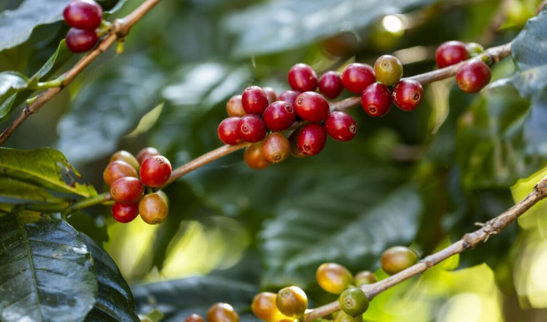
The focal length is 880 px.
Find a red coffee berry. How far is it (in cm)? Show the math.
Position in the image: (473, 75)
Opposite edges: (457, 85), (488, 67)
Apparent span = sqrt((488 - 457)^2 + (85 - 67)^2) = 36 px
Physical span: about 1.4 cm
Distance from the camera = focal length * physical span / apparent span = 880 * 1.4 / 36 = 34.2 cm
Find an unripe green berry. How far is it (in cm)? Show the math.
Position in the image: (397, 259)
Opposite edges: (381, 263), (417, 255)
Apparent span = sqrt((417 - 381)^2 + (263 - 255)^2) = 37 px
Physical span: about 1.5 cm
Distance from the camera = focal length * physical span / apparent span = 880 * 1.5 / 37 = 35.7 cm
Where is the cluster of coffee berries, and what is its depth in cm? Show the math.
Position in the image: (136, 184)
Opposite edges: (132, 154), (144, 221)
Apparent span = sqrt((144 - 132)^2 + (221 - 154)^2) = 68 px
Physical span: about 2.7 cm
Distance from the camera = focal length * physical span / apparent span = 880 * 2.7 / 68 = 34.9 cm
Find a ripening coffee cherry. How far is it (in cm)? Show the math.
Position in the image: (333, 277)
Opposite edges: (315, 273), (352, 282)
Apparent span = sqrt((352 - 315)^2 + (282 - 273)^2) = 38 px
Physical span: about 1.6 cm
Distance from the camera = focal length * physical span / apparent span = 880 * 1.6 / 38 = 37.1 cm
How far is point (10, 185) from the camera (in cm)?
36.9
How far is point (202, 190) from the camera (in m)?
0.518
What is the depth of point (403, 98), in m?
0.341
